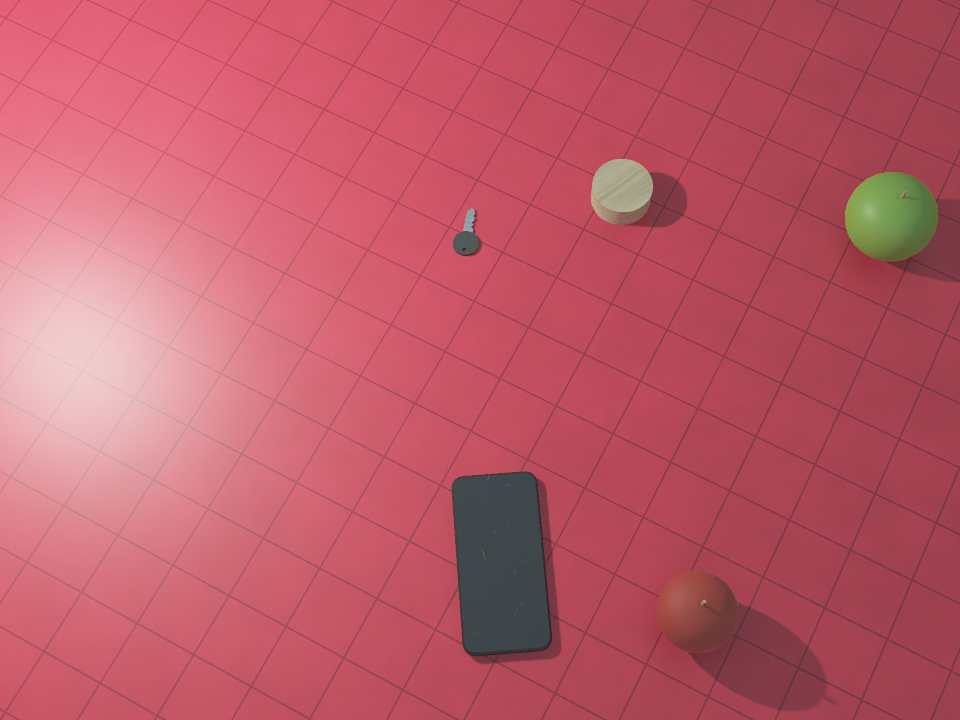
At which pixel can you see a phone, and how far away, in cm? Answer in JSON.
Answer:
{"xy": [500, 564], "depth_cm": 112.3}

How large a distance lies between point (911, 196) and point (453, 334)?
402 millimetres

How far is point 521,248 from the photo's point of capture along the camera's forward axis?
123.6 centimetres

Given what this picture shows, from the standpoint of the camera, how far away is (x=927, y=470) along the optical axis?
3.795 feet

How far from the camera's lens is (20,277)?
1230mm

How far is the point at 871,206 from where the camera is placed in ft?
3.857

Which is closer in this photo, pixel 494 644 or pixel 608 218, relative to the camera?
pixel 494 644

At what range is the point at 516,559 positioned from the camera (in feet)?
3.689

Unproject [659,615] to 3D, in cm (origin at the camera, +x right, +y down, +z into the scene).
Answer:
(13.8, 19.7, 107.9)

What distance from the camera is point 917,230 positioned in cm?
117.1

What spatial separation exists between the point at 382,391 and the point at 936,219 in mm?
491

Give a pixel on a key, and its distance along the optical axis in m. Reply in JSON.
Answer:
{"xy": [466, 237], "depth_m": 1.237}

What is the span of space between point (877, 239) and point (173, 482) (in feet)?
2.044

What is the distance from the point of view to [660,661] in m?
1.102

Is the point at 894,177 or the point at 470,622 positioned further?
the point at 894,177

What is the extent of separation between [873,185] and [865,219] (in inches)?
1.21

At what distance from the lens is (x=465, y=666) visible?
110.2 centimetres

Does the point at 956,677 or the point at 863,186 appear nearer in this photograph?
the point at 956,677

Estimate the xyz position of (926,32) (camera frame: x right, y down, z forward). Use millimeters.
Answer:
(419, -307, 1314)
